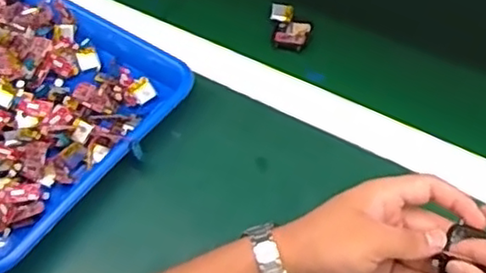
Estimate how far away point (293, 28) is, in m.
0.655
